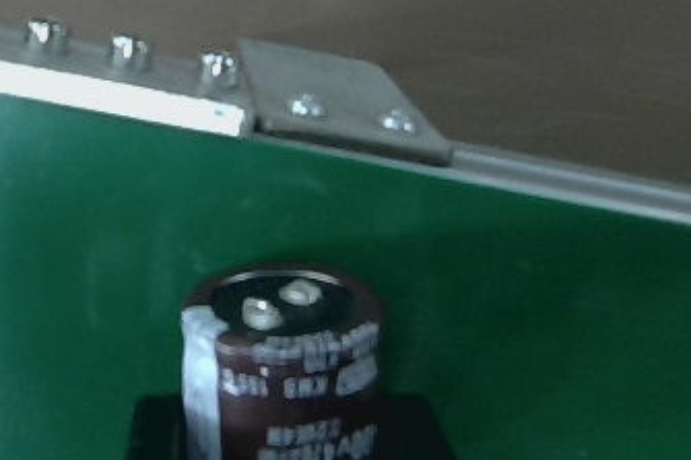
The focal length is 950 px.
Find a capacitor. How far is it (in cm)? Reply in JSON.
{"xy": [277, 376], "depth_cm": 13.2}
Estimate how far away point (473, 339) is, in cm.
16.3
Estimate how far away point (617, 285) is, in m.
0.16
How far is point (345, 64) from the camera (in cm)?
21.0
